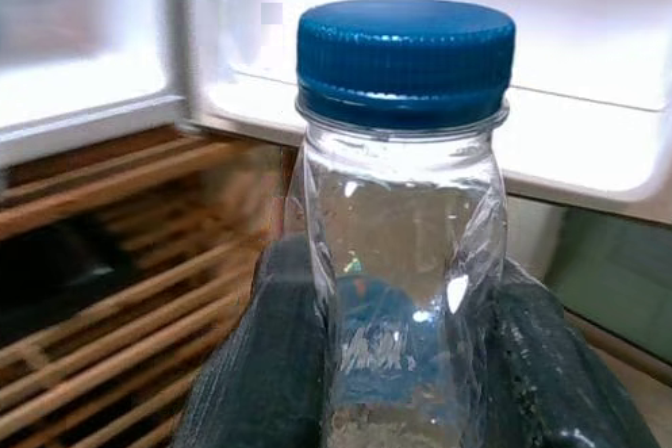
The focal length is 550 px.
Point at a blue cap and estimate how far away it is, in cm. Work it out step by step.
Pixel: (404, 57)
Edge pixels: (296, 64), (511, 64)
Size in the image = 511 - 296 = 215 px
Actual size ≈ 2.7 cm
Depth = focal length · actual size / size in the image = 550 · 2.7 / 215 = 6.9 cm
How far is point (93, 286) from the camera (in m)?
0.51
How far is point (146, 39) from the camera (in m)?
0.46
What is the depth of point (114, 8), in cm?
47.9
